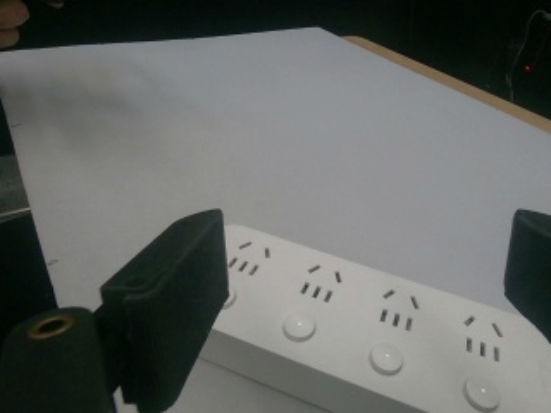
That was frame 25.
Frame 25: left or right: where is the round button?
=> right
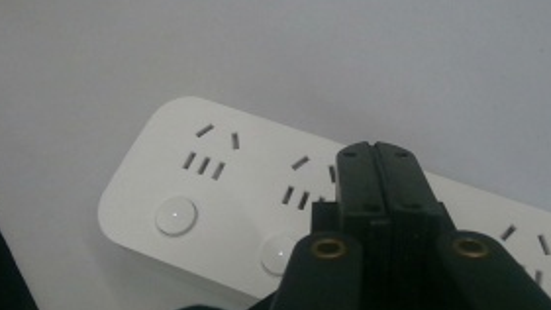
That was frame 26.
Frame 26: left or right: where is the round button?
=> left
